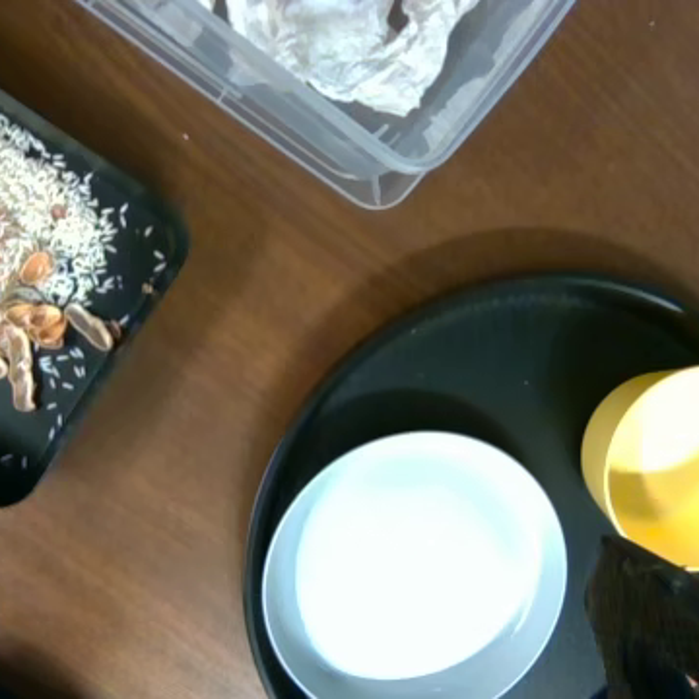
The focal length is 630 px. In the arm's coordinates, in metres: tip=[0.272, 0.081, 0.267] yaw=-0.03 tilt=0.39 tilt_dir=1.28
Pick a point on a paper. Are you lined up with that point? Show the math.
Paper: pixel (369, 65)
Spot straight below the gripper: (236, 369)
Gap right in the picture ≈ 0.072 m
Gap up in the picture ≈ 0.169 m
Picture right, in the arm's axes = (cos(yaw), sin(yaw)) = (cos(-0.03), sin(-0.03)) = (1.000, -0.030)
Picture up, in the arm's axes = (-sin(yaw), cos(yaw)) = (0.030, 1.000)
Move = gap right × picture right + gap up × picture up = 0.072 × (1.000, -0.030) + 0.169 × (0.030, 1.000) = (0.077, 0.167) m
New position = tip + move = (0.272, 0.081) + (0.077, 0.167) = (0.349, 0.248) m
Length of the move = √(0.077² + 0.167²) = 0.184 m
Lined up (within 0.02 m)? 0.184 ≥ 0.02, so no
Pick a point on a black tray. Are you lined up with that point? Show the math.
Black tray: pixel (494, 367)
Spot straight below the gripper: (236, 369)
Gap right in the picture ≈ 0.157 m
Gap up in the picture ≈ 0.001 m
Picture right, in the arm's axes = (cos(yaw), sin(yaw)) = (cos(-0.03), sin(-0.03)) = (1.000, -0.030)
Picture up, in the arm's axes = (-sin(yaw), cos(yaw)) = (0.030, 1.000)
Move = gap right × picture right + gap up × picture up = 0.157 × (1.000, -0.030) + 0.001 × (0.030, 1.000) = (0.157, -0.004) m
New position = tip + move = (0.272, 0.081) + (0.157, -0.004) = (0.429, 0.077) m
Length of the move = √(0.157² + (-0.004)²) = 0.157 m
Lined up (within 0.02 m)? 0.157 ≥ 0.02, so no
